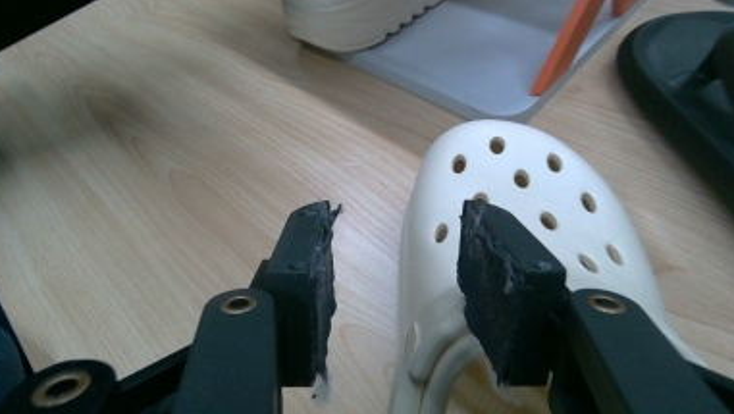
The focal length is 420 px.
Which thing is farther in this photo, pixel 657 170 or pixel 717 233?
pixel 657 170

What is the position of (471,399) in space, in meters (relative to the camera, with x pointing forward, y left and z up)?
(0.182, -0.045, -0.084)

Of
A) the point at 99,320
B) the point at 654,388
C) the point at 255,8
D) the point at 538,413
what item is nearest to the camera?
the point at 654,388

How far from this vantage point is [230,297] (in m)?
0.07

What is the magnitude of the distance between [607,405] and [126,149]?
34.7 centimetres

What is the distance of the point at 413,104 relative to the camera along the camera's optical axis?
11.78 inches

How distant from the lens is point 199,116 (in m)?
0.33

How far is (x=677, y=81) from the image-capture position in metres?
0.25

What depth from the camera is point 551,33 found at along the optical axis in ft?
1.01

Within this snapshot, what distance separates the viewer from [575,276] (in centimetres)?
12.3

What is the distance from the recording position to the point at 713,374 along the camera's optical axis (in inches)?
2.47

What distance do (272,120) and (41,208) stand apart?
0.17m

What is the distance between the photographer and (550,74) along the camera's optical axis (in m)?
0.26

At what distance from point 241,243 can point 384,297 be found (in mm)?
94

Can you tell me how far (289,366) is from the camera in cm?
7.6

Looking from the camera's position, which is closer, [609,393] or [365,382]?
[609,393]

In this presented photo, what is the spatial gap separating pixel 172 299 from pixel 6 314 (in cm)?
10.7

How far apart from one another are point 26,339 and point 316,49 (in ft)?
0.94

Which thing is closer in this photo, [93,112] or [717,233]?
[717,233]

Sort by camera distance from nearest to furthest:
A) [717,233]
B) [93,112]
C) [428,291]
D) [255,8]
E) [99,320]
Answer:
1. [428,291]
2. [717,233]
3. [99,320]
4. [93,112]
5. [255,8]

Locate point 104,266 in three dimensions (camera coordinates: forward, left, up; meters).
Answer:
(0.255, 0.162, -0.037)

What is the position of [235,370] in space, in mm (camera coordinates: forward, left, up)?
(56, 18, -22)

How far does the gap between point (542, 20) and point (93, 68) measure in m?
0.40
